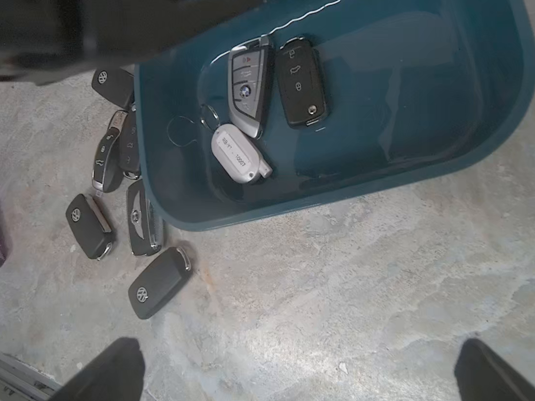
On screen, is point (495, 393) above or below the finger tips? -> below
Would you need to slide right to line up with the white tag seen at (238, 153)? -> nope
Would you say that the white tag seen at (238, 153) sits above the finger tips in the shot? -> yep
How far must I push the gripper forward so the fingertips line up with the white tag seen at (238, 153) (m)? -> 0.181 m
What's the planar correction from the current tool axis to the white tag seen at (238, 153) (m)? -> left 0.052 m and down 0.028 m
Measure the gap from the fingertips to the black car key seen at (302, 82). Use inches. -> 7.4 in
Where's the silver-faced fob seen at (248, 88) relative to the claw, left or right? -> left
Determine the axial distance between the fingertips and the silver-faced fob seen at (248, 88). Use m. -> 0.206 m
